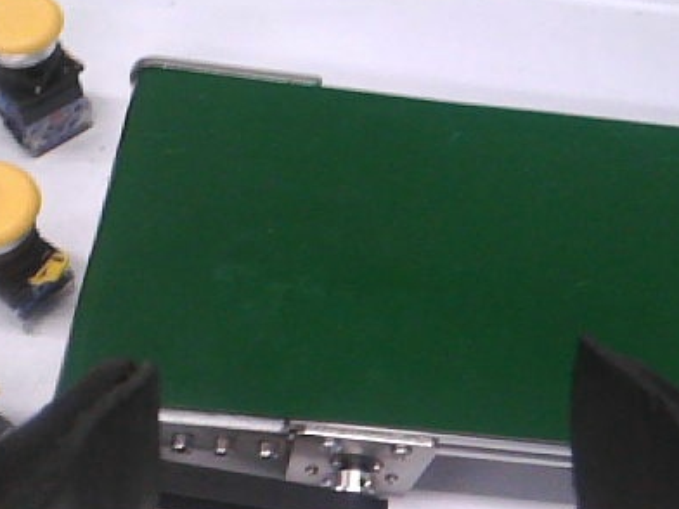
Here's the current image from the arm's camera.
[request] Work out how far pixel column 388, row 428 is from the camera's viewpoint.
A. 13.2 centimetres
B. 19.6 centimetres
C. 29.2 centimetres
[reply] C.
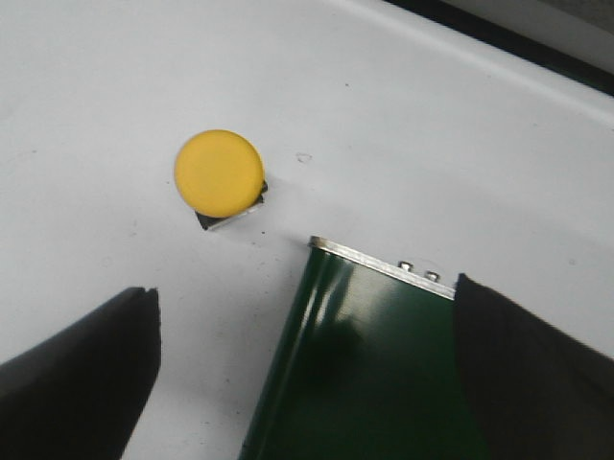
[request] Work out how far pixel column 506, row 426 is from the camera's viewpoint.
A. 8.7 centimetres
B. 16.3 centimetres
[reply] A.
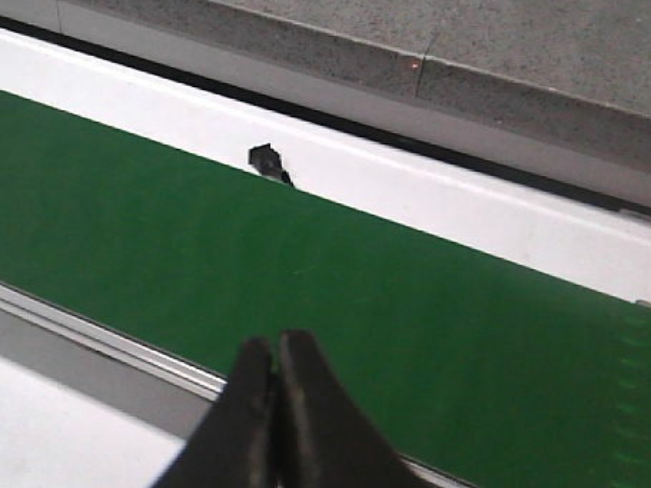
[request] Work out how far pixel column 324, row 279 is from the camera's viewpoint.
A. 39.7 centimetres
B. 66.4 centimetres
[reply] A.
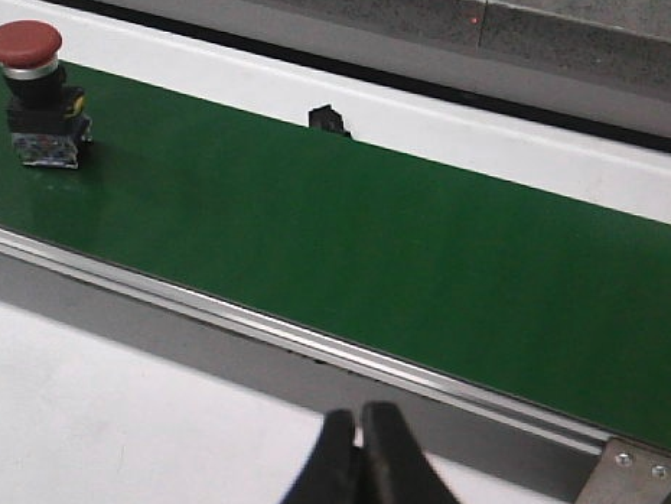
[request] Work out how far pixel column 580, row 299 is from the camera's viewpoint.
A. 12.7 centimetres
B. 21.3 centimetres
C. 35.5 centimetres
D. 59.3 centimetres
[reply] C.
